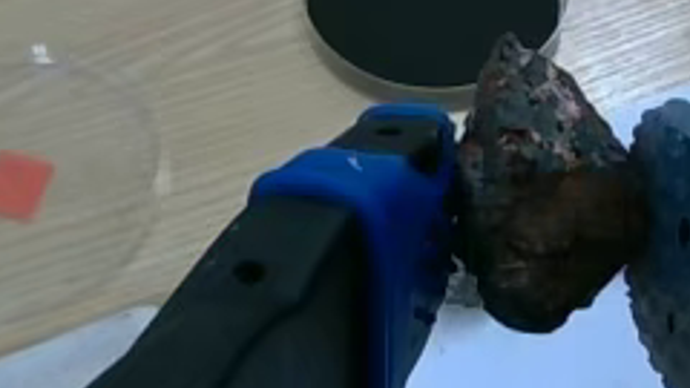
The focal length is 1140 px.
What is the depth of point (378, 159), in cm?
13.0
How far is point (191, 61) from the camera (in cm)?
36.8
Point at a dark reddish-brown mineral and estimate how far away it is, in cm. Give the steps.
Pixel: (556, 208)
Edges: (458, 237), (607, 125)
Apparent span = √((607 - 458)² + (237 - 125)²) = 186 px
Real span ≈ 2.5 cm
Distance = focal length · real span / apparent span = 1140 · 2.5 / 186 = 15.3 cm
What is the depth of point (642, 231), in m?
0.145
